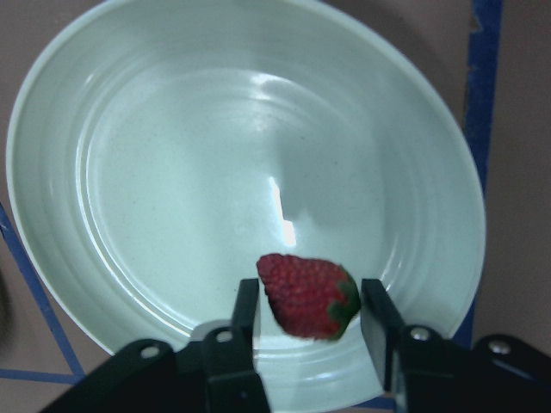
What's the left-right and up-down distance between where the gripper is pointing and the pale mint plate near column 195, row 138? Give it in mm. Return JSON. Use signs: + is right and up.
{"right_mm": -48, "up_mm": 63}
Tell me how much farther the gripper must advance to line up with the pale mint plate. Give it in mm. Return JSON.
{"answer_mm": 22}
